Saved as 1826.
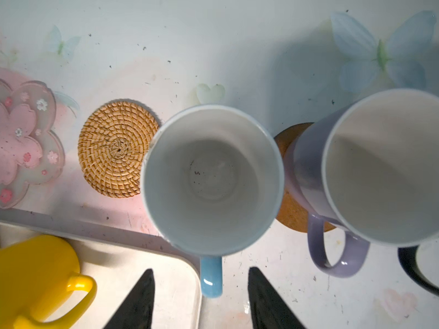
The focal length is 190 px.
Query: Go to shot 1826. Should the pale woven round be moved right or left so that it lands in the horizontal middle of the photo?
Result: right
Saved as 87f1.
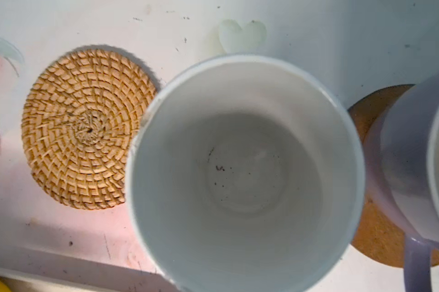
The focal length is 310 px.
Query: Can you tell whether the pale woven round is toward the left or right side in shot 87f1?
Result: left
